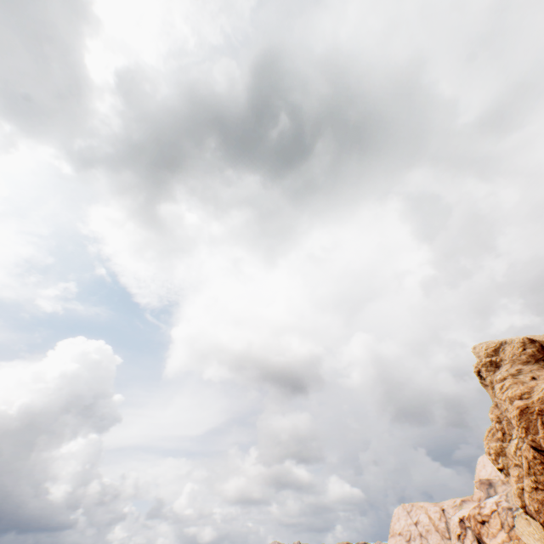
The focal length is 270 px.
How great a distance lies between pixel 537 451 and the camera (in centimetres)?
2327

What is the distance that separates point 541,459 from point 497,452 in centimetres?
636

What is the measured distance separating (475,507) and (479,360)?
7704 centimetres

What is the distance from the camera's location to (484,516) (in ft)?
254

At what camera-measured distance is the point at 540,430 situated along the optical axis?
2314 cm

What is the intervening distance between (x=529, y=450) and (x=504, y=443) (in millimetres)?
4809

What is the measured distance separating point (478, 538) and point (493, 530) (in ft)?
23.4

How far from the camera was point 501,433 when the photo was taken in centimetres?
2856

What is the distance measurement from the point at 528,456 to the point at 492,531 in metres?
83.9

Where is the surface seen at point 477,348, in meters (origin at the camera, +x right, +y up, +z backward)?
(32.38, -12.13, -42.91)

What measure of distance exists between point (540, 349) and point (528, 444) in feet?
48.9

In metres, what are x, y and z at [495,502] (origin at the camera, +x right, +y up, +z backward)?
(64.02, -65.97, -77.75)

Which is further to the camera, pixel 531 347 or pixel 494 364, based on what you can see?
pixel 494 364

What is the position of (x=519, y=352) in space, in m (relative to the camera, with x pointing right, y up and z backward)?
(31.17, -10.11, -34.22)

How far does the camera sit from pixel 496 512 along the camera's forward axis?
7569 centimetres

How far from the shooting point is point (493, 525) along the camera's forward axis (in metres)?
75.1

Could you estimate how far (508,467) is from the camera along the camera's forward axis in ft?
90.0

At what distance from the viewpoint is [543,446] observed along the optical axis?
2278cm

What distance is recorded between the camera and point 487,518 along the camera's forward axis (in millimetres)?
76750

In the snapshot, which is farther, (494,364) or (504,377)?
(494,364)
